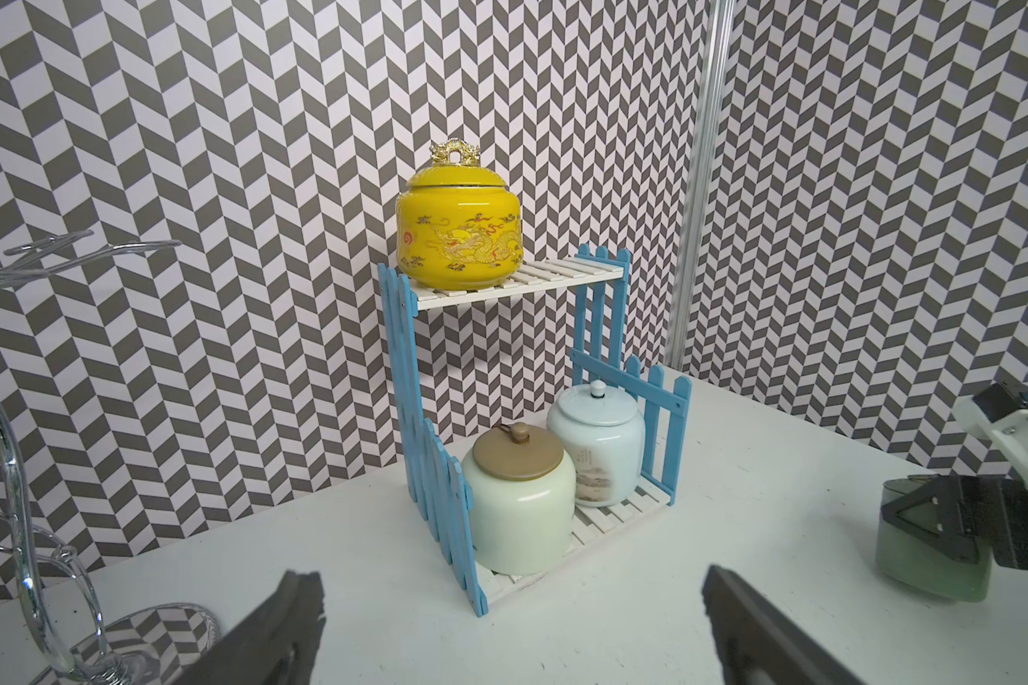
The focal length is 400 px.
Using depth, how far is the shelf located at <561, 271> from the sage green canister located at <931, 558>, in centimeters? About 43.8cm
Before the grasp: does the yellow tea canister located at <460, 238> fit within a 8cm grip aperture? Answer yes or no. No
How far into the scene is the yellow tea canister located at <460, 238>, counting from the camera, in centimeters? About 36.9cm
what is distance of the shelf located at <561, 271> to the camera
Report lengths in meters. About 0.495m
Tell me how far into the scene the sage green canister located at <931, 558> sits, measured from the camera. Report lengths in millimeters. About 364mm
